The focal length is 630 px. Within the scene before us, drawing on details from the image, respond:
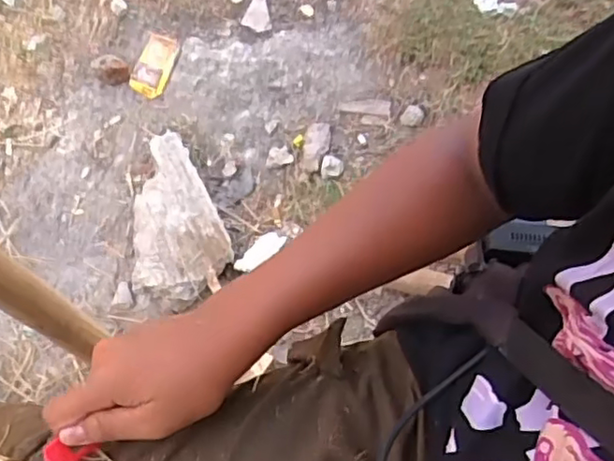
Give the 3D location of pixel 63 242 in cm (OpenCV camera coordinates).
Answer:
(-38.2, 2.2, 96.6)

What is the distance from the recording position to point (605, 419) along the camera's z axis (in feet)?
0.879

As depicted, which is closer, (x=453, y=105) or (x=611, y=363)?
(x=611, y=363)

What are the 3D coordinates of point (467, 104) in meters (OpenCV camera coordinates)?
(0.234, -0.179, 0.981)

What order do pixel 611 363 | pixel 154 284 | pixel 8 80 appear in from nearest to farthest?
pixel 611 363 → pixel 154 284 → pixel 8 80

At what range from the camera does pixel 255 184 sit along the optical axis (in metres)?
0.978

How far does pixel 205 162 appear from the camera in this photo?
100.1 centimetres

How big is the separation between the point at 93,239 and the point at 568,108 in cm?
79.9

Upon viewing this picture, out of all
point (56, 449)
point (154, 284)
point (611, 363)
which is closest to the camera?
point (611, 363)

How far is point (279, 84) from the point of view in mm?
1038

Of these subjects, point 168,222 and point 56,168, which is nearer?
point 168,222

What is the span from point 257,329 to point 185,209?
20.19 inches

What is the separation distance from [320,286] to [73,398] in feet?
0.597

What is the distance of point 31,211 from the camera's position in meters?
0.988

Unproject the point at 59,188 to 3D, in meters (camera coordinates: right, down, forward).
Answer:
(-0.401, -0.062, 1.009)

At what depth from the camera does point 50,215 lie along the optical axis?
0.983 m

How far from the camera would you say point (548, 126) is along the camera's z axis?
327mm

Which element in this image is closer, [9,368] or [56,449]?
[56,449]

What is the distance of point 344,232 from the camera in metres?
0.419

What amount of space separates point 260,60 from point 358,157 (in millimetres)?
239

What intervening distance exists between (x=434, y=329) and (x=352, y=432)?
9.8cm

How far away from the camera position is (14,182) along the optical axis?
40.07 inches

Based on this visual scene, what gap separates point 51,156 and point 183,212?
0.289m
